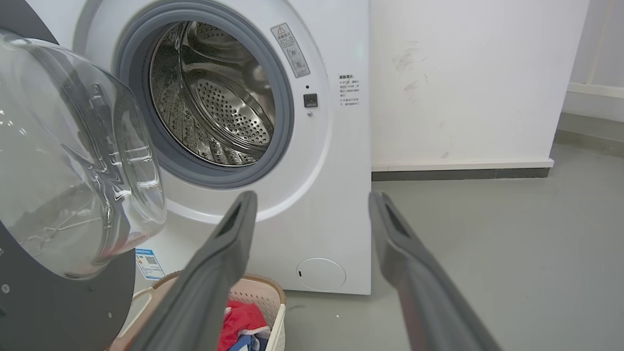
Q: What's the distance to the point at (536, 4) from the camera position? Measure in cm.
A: 81.1 cm
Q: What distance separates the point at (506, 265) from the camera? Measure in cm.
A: 71.8 cm
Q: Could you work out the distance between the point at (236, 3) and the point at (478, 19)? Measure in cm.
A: 78.6 cm
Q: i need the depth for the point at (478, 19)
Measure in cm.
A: 85.7 cm
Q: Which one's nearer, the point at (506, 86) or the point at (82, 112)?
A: The point at (82, 112)
